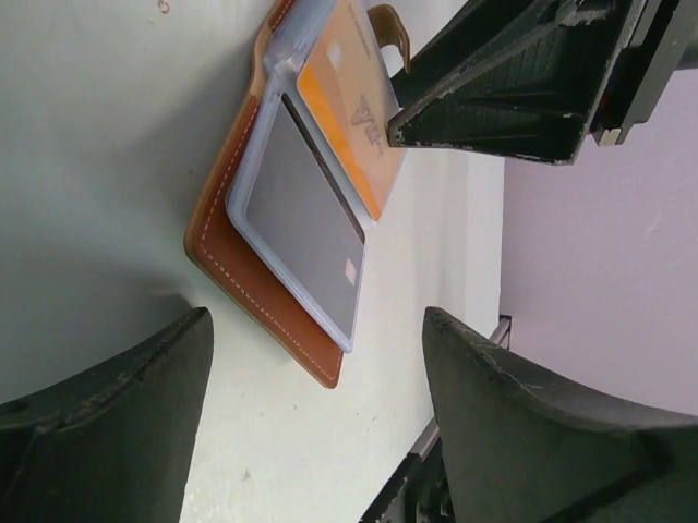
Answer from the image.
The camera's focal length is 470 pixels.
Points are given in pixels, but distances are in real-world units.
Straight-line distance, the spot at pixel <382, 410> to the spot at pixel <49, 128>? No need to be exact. 241mm.
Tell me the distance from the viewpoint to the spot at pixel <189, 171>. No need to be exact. 141mm.
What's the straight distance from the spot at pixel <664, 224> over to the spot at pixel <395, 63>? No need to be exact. 475mm.
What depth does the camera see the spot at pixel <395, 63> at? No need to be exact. 276mm.
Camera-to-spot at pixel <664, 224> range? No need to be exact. 586mm.
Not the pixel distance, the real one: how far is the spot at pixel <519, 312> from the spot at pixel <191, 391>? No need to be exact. 633mm.
